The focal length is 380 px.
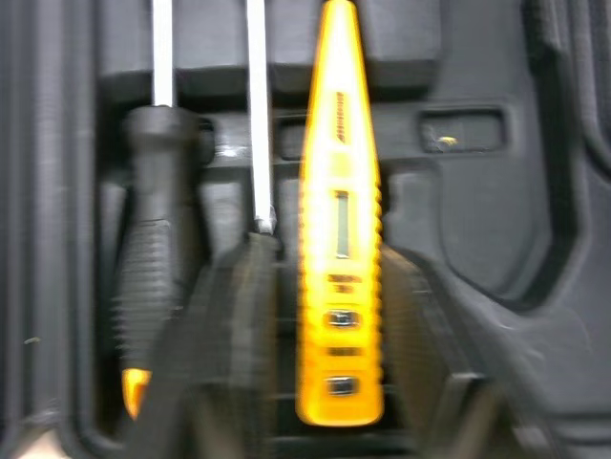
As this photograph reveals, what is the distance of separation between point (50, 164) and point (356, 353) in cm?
9.5

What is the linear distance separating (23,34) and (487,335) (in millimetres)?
134

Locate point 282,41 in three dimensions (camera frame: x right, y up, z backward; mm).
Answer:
(-6, 52, -105)

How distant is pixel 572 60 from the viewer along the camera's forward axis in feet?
0.33

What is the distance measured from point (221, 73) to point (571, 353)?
12.5 centimetres

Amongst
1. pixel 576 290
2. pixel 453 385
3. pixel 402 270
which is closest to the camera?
pixel 453 385

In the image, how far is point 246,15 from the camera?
105mm

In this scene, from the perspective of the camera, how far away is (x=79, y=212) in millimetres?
103

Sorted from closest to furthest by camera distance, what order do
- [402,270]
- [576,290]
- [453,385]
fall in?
[453,385] < [402,270] < [576,290]

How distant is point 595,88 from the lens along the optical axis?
0.10 meters

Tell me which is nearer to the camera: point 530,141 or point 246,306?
point 246,306

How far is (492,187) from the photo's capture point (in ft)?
0.36

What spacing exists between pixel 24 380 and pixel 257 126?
0.306ft

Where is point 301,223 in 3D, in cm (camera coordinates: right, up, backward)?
(-0.1, 0.1, -10.5)

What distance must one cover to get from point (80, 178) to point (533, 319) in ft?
0.43

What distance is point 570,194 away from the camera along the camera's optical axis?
10.4cm

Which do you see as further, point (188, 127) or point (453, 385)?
point (188, 127)

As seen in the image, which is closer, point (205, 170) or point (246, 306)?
point (246, 306)

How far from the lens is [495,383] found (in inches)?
2.17

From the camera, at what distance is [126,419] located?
0.345 ft

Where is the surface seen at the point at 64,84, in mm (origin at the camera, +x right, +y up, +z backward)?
(-67, 40, -105)

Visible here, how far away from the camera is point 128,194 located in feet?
0.36

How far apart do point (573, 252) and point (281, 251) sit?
0.08 metres
